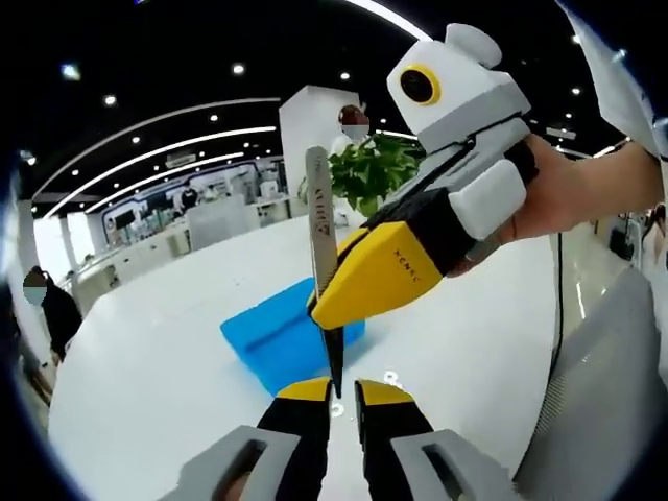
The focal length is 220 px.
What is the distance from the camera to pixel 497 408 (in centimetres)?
15.3

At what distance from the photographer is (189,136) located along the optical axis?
108.64 inches

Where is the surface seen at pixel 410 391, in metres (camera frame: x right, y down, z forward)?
(0.068, 0.128, 0.201)

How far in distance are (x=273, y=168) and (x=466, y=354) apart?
578.0 cm

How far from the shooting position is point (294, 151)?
3007 millimetres

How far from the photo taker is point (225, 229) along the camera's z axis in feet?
4.466

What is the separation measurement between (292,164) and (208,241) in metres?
2.389

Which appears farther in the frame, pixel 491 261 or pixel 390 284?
pixel 491 261

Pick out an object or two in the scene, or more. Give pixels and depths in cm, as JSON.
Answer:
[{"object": "steel tweezers", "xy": [319, 214], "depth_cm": 8.4}]

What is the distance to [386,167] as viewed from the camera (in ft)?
1.908

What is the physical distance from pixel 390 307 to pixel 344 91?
371.3cm

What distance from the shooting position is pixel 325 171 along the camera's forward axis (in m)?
0.084

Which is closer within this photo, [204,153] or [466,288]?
[466,288]

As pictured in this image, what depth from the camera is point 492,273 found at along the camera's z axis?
39.6cm

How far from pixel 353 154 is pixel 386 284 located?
65.2 centimetres

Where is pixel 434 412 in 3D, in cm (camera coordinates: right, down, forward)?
(8.7, 13.9, 17.1)

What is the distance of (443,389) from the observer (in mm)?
194

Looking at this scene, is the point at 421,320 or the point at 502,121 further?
the point at 421,320
